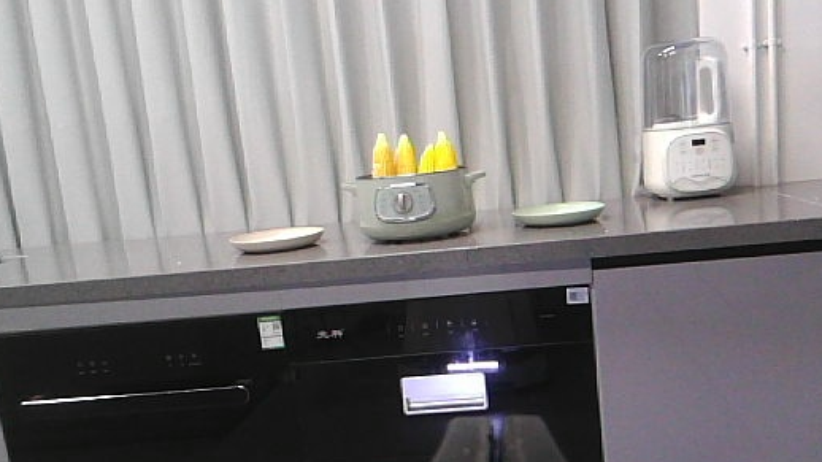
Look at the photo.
Operator: The blender would fall on which page of a book spread, left or right, if the image is printed mirrored?
Robot: left
Operator: Does moving the cream plate located at 276,237 to the image centre require decreasing its x-coordinate?
Robot: no
